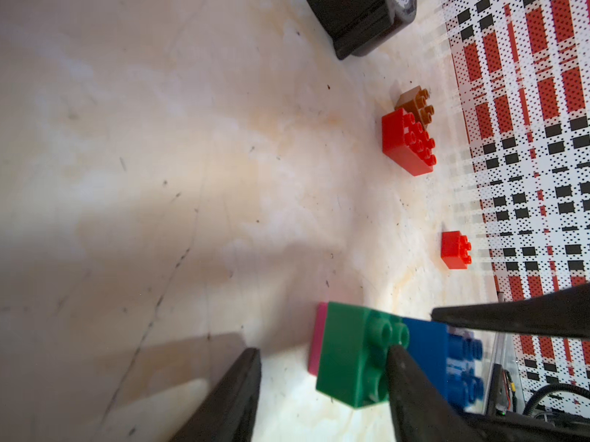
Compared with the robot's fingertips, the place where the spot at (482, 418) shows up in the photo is lower.
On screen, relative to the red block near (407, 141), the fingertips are lower.
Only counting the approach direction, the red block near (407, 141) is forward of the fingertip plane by 14 cm.
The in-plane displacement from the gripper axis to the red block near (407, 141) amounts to 7 cm right and 5 cm up.
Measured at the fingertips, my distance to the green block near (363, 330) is 2 cm.
